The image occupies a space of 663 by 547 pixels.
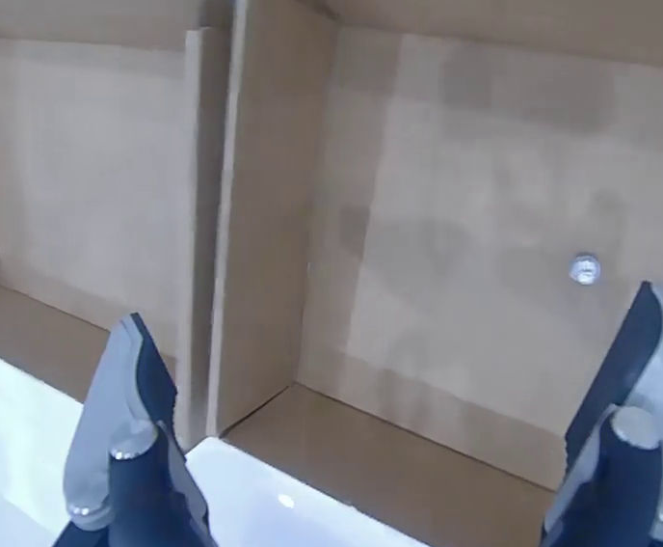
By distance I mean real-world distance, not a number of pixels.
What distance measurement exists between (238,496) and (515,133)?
0.303 m

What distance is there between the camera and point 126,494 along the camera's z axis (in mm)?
76

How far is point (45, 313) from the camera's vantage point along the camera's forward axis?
37.5 cm

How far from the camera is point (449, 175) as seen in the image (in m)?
0.211

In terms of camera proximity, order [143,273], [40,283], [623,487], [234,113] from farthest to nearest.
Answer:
[40,283] → [143,273] → [234,113] → [623,487]

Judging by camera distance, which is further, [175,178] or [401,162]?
[175,178]

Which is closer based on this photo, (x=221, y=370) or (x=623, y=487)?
(x=623, y=487)

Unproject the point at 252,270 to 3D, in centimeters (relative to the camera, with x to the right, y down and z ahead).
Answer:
(-3.3, -0.1, 21.8)

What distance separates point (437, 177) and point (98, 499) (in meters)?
0.183

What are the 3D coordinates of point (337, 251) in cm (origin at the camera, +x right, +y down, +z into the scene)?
(0.8, -1.2, 24.6)

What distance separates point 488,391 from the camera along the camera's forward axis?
0.729 feet

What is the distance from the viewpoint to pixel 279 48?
191 millimetres

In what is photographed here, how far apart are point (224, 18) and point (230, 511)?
0.324 meters

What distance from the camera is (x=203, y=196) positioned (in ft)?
0.684

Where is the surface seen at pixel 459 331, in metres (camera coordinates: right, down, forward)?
(0.067, 0.029, 0.223)

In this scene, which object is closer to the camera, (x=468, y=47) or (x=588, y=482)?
(x=588, y=482)

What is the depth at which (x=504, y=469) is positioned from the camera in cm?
22.6

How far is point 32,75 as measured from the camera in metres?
0.340

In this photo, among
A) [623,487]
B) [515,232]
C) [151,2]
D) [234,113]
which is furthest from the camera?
[151,2]

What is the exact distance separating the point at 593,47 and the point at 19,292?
0.444 metres

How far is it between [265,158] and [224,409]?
0.123 m

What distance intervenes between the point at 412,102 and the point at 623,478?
18.3 cm

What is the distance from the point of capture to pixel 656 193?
0.175 metres
